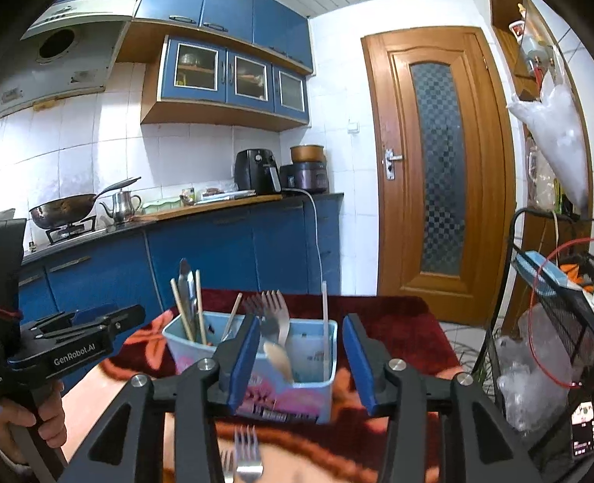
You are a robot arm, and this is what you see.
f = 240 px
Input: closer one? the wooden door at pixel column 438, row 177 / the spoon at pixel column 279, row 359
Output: The spoon, by the look of it.
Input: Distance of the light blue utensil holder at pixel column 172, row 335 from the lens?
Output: 22.0 centimeters or so.
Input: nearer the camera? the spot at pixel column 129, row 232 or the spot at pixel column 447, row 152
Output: That's the spot at pixel column 129, row 232.
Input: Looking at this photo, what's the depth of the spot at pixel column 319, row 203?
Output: Estimated at 142.6 centimeters.
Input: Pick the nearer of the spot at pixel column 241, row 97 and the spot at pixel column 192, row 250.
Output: Should be the spot at pixel column 192, row 250.
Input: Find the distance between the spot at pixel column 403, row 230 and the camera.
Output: It's about 129.5 centimeters away.
